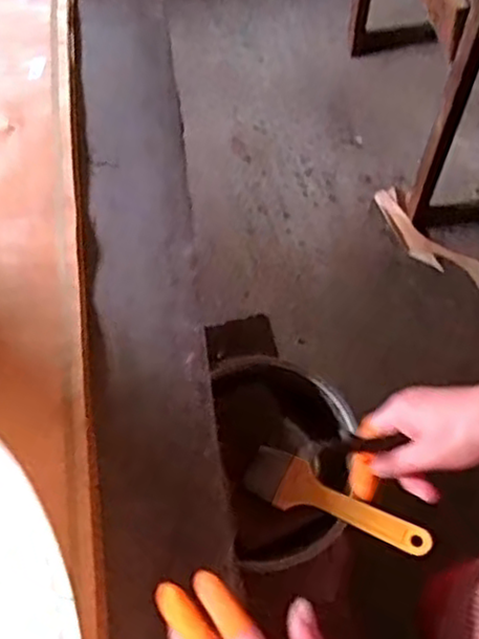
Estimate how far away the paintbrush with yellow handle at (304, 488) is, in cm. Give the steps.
Edges: (251, 463), (429, 552)
Real size ≈ 17.0 cm
Apparent size = √((429 − 251)² + (552 − 463)²) = 199 px
Focal length ≈ 740 px
Distance = focal length × real size ÷ apparent size = 740 × 17.0 ÷ 199 = 63.2 cm
